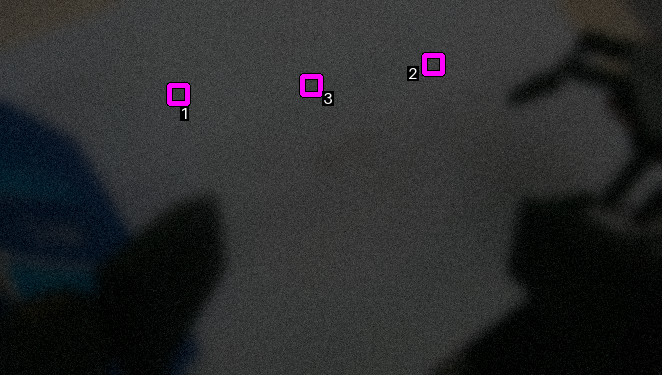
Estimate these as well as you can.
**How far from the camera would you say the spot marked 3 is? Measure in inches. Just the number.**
14.7

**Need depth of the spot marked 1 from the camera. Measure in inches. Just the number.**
14.0

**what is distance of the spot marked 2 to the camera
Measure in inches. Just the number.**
15.5

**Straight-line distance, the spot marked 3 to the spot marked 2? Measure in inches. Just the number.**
5.7

